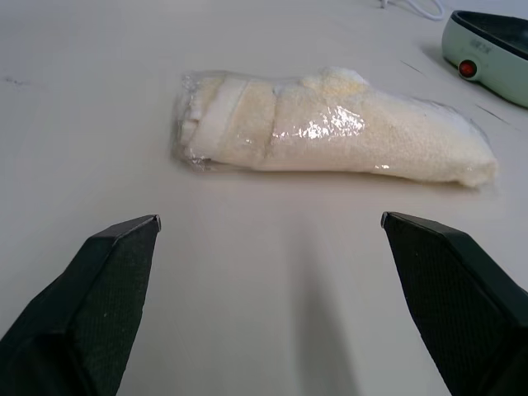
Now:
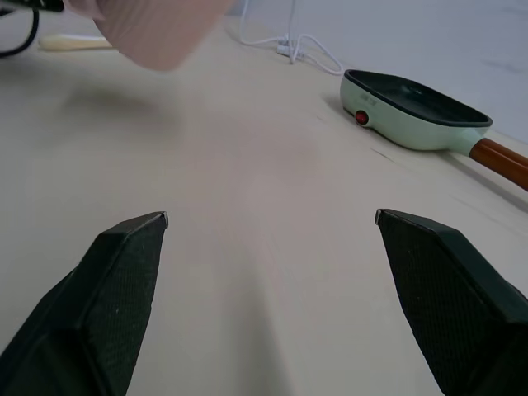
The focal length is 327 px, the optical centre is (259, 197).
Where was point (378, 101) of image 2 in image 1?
[493, 48]
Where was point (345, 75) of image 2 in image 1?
[452, 17]
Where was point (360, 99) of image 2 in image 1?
[468, 46]
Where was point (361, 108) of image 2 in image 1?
[469, 57]
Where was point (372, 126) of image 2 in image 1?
[480, 80]
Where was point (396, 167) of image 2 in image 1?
[509, 128]
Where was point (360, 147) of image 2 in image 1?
[464, 103]
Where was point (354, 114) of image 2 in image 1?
[458, 65]
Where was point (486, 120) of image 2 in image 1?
out of view
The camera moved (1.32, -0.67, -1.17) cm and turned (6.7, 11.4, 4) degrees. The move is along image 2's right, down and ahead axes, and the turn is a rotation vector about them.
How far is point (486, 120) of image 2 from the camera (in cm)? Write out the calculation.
Match in image 1: out of view, so can't triangulate
Estimated depth: about 43.3 cm
